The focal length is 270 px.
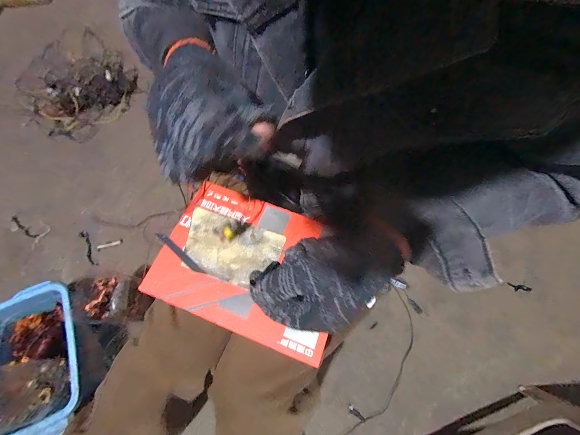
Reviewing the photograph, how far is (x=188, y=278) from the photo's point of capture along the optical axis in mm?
297

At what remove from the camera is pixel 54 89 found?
843mm

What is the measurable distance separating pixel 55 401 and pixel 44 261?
404 millimetres

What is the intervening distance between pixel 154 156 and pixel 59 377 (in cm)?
60.2

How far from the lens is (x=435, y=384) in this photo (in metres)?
0.616

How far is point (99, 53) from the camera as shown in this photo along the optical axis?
86.5cm

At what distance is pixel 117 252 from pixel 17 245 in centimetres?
28.4

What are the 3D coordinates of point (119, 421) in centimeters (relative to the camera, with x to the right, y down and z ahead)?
(-28.0, 33.4, 43.6)

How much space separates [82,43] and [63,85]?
0.142 metres

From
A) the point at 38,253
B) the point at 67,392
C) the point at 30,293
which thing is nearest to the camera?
the point at 67,392

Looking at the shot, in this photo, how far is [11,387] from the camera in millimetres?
473

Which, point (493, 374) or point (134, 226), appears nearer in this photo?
point (493, 374)

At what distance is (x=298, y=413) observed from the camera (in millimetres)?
326

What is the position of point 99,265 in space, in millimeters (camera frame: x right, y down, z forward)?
(-524, 131, 730)

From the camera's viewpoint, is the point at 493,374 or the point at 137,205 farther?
the point at 137,205

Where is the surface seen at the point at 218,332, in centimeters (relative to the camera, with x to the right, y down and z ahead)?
(-8.9, 14.3, 33.1)

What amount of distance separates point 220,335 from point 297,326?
0.156 m

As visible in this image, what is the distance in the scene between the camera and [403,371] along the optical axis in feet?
2.086

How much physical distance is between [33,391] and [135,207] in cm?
48.1

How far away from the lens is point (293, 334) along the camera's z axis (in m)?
0.274

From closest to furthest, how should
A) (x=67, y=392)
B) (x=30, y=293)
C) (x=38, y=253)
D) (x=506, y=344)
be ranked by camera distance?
(x=67, y=392) → (x=30, y=293) → (x=506, y=344) → (x=38, y=253)

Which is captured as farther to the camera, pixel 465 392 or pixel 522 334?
pixel 522 334

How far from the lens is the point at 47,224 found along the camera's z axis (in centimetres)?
77.8
